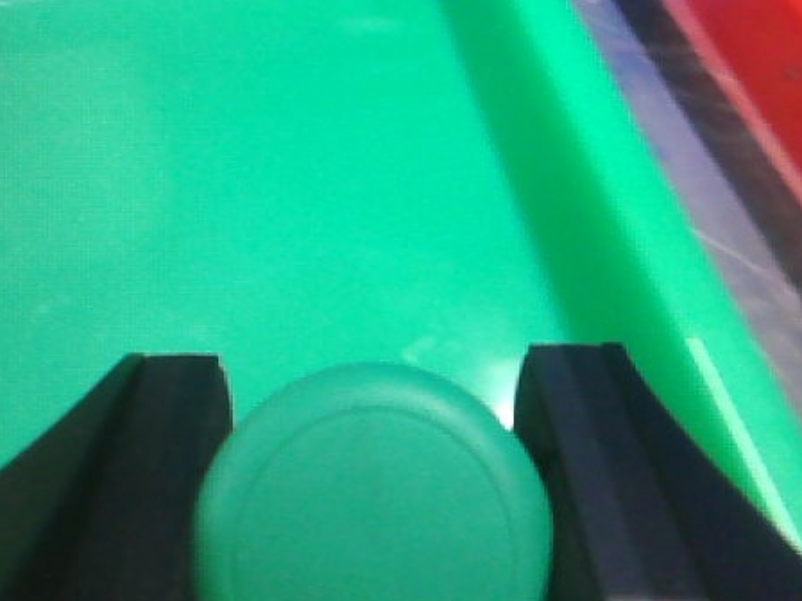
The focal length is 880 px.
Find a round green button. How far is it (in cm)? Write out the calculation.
Position in the image: (371, 517)
Endpoints: (197, 508), (546, 508)
Size in pixels = 546 - 197 = 349 px
Real size ~ 3.4 cm
Distance = focal length * real size / size in pixels = 880 * 3.4 / 349 = 8.6 cm
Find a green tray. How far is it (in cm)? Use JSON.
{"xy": [280, 111], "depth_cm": 23.4}
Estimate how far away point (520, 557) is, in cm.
8.5
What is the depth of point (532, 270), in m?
0.205
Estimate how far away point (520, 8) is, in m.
0.222
